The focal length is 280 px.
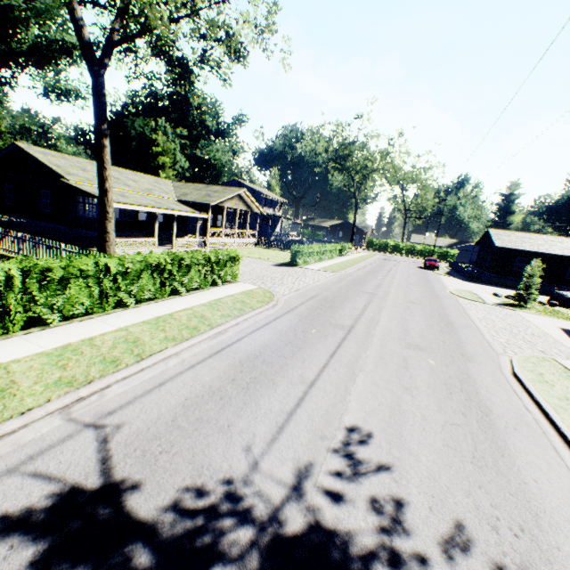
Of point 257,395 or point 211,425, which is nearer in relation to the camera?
point 211,425

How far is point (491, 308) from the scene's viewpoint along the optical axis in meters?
18.8

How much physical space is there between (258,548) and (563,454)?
6.25 m

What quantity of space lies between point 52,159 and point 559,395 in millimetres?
31526

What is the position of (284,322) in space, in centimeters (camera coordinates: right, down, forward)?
(-2, 143, 1078)

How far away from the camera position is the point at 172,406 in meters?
5.38

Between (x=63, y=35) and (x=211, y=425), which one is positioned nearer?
(x=211, y=425)

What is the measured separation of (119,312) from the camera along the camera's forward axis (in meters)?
9.28

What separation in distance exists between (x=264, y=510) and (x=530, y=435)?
6.01 m

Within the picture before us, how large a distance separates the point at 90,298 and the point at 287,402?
6.79 m

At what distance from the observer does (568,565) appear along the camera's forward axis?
140 inches

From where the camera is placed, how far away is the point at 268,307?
12.2 m

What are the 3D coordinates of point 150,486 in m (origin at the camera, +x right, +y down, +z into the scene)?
(-1.79, 2.68, 3.79)

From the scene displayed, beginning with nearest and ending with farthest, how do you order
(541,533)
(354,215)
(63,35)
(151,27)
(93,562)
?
(93,562) → (541,533) → (151,27) → (63,35) → (354,215)

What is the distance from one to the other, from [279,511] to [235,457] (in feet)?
3.43

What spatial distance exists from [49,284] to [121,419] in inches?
184

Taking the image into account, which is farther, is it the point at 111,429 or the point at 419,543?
the point at 111,429

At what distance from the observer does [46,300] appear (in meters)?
7.48

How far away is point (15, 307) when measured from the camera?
6.88 metres

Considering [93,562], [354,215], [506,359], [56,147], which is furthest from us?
[56,147]

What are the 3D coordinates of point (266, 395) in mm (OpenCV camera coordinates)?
(-391, 2377, 6109)

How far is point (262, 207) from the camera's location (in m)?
53.2

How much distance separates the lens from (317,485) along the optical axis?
4148 mm
